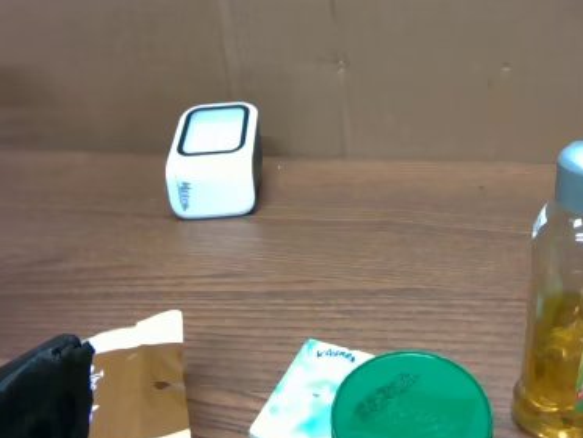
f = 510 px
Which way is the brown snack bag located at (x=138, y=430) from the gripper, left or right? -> Left
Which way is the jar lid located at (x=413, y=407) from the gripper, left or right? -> Right
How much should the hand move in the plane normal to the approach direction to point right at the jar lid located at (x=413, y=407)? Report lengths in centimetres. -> Right: 2.2 cm; down: 10.1 cm
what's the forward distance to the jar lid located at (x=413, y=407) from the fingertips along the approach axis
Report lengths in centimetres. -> Roughly 7.8 cm
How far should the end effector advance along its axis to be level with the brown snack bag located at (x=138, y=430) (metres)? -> Roughly 0.085 m
